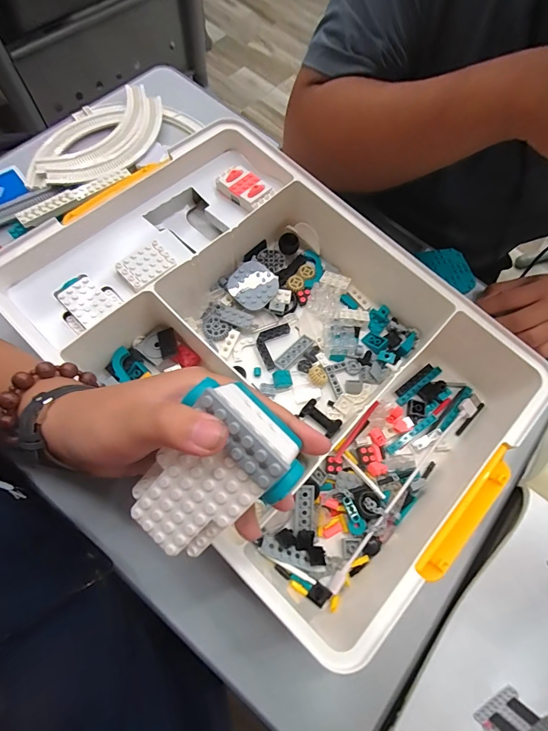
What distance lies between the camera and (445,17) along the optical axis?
355 mm

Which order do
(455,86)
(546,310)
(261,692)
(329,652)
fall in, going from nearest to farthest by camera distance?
(329,652), (261,692), (455,86), (546,310)

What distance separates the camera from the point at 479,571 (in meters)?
0.31

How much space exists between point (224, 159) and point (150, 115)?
17.4 cm

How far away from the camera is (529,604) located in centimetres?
30.1

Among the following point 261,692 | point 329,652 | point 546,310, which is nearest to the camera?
point 329,652

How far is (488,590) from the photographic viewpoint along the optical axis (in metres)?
0.30

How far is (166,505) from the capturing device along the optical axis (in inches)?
6.53

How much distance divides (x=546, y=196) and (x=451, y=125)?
230mm

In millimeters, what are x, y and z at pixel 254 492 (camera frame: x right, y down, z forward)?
(-8, 55, 152)

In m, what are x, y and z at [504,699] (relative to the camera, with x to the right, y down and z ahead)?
(0.193, 0.281, 0.283)

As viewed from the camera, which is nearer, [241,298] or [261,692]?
[261,692]

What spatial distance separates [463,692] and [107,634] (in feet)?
0.96

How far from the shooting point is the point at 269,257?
410mm

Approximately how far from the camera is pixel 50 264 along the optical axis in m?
0.34

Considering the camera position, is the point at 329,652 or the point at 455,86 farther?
the point at 455,86

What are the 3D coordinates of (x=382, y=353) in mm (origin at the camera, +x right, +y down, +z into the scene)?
(113, -12, 374)

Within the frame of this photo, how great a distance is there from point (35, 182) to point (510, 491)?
628mm

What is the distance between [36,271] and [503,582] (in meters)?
0.51

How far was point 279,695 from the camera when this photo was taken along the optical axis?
0.901 ft

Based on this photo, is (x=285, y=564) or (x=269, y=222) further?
(x=269, y=222)

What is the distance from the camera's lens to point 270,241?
1.379ft

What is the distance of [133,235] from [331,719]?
464mm
